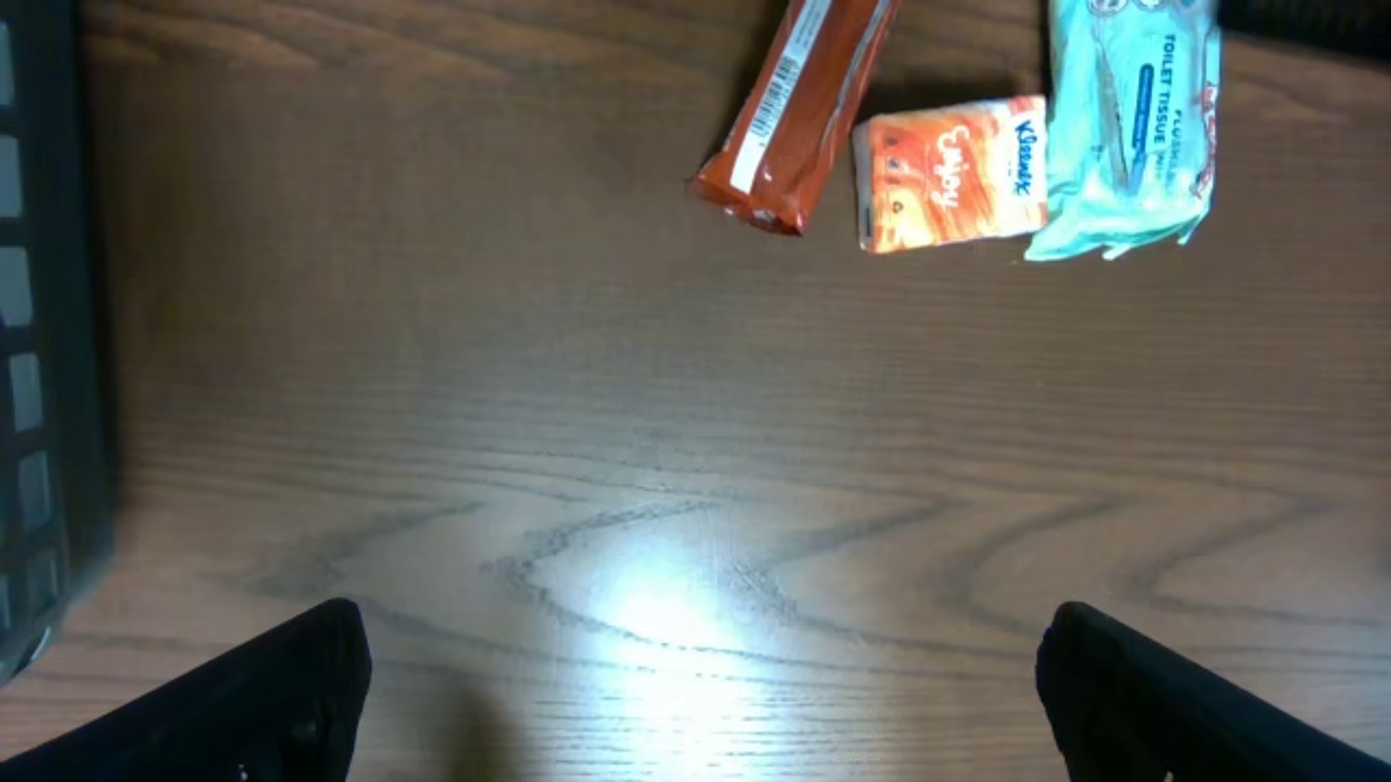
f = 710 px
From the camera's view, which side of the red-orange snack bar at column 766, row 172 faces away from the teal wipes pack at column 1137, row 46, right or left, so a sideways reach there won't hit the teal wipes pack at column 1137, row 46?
Left
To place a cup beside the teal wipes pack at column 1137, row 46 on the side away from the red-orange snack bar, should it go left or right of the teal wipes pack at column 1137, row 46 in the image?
Right
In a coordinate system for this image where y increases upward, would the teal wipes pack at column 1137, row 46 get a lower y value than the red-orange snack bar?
No
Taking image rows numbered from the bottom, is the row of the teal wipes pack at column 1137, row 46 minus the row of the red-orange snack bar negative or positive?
Positive
